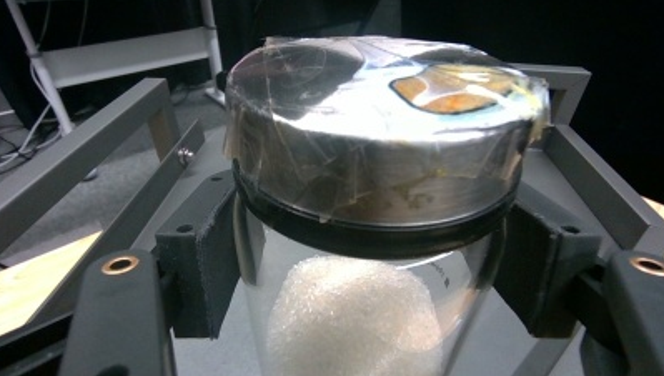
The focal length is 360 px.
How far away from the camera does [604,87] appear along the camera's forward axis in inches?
19.86

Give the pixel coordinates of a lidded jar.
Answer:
(376,198)

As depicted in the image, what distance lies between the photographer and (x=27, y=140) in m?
1.806

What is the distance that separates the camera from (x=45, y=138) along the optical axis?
186.2 cm

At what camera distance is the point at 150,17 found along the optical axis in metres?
1.861

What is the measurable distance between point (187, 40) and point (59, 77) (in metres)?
0.634

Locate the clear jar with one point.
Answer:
(368, 323)

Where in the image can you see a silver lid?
(376, 117)

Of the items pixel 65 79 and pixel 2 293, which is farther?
pixel 65 79

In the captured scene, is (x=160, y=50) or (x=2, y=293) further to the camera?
(x=160, y=50)

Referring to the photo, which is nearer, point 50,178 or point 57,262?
point 50,178

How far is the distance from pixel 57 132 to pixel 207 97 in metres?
0.798

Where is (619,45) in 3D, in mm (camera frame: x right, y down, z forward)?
(378, -187, 475)

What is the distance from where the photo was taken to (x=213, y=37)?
1927 millimetres

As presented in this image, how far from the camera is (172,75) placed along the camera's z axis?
6.884 ft

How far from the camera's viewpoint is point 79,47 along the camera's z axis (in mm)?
1719

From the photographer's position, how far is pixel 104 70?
1.809 metres

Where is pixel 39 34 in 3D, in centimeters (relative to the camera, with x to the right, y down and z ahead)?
(-135.3, -71.1, 165.6)

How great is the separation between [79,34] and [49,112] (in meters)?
0.462

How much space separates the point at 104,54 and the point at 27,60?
0.354 m
